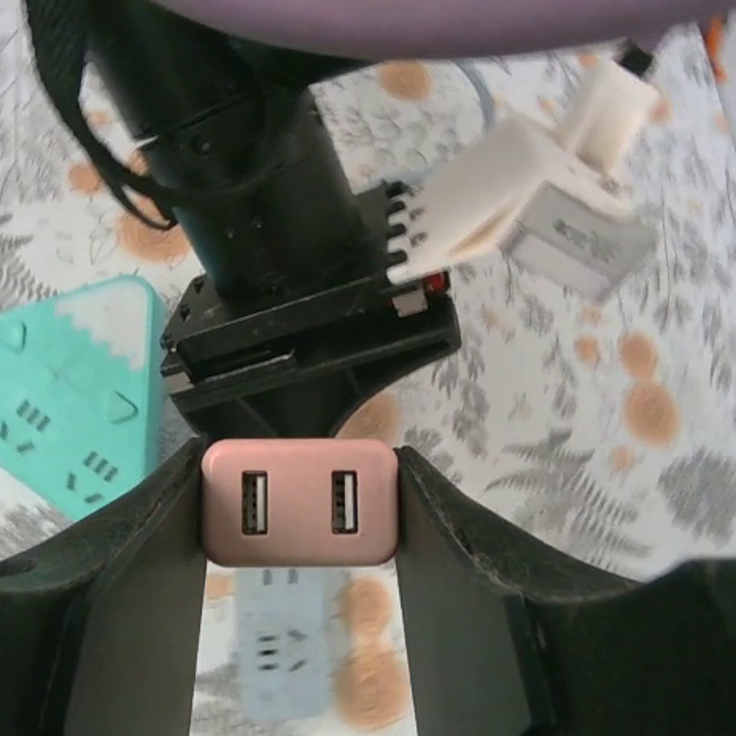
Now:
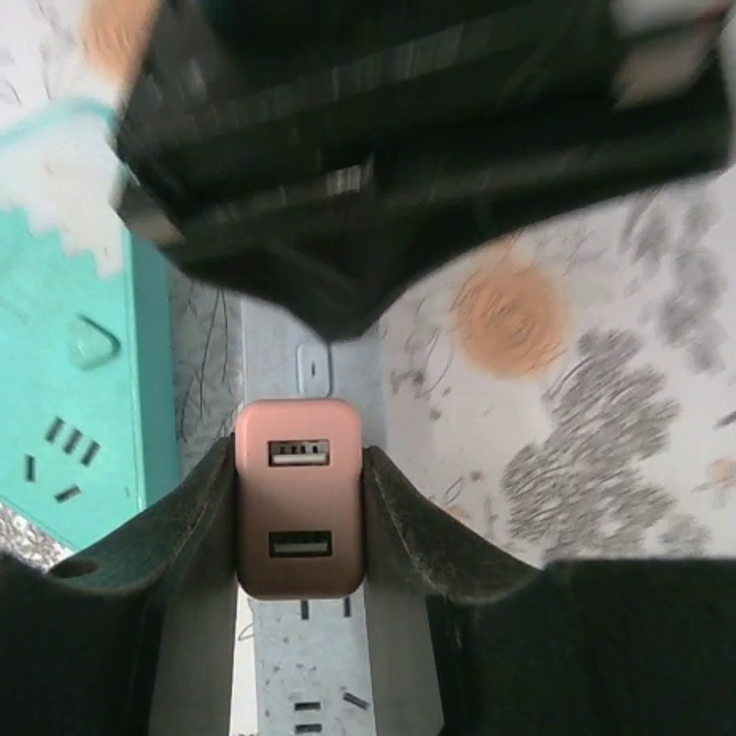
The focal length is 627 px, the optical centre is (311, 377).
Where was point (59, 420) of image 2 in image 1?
[94, 453]
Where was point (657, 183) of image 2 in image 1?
moved
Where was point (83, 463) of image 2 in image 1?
[105, 479]
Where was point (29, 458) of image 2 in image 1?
[71, 475]
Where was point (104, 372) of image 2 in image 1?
[126, 426]
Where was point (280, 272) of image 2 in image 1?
moved
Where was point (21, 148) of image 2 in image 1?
[91, 296]
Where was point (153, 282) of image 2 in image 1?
[156, 377]
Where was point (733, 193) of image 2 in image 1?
[494, 355]
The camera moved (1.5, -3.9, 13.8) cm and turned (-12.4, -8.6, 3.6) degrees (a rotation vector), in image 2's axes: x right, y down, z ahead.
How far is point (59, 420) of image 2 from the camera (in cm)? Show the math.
Same point in image 1: (94, 453)
Lens distortion: small
Without the rotation = (94, 453) rotated by (12.4, 8.6, -3.6) degrees = (197, 326)
Parallax in x = 197 - 59 = 138 px
Pixels from centre = 197 - 311 = -114 px
Depth = (focal length * move right - pixels from centre * move ahead) / parallax = (627 * 1.5 - (-114) * 13.8) / 138 = (940.5 - (-1573.2)) / 138 = 2513.7 / 138 = 18.2 cm
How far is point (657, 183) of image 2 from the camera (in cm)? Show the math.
Same point in image 1: it moved, so can't triangulate
Depth by eye: about 9.4 cm
